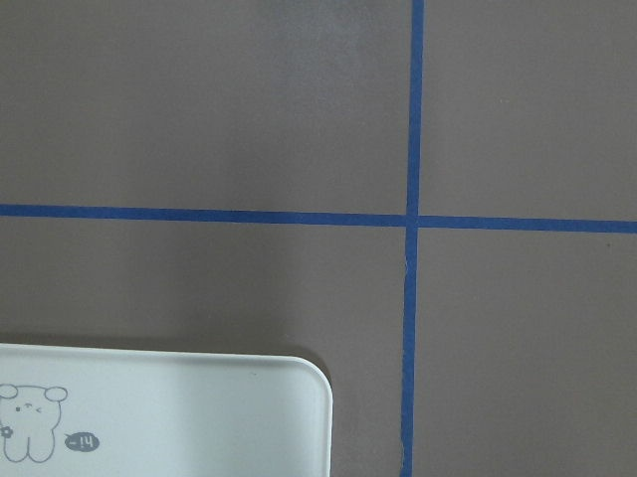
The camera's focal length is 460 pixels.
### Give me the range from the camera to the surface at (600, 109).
about 39.0 cm

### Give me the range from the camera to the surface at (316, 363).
about 38.4 cm

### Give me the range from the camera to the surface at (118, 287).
about 38.7 cm

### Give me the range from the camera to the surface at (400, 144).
about 39.0 cm

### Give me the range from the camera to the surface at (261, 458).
about 37.8 cm

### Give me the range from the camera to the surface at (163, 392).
about 38.1 cm

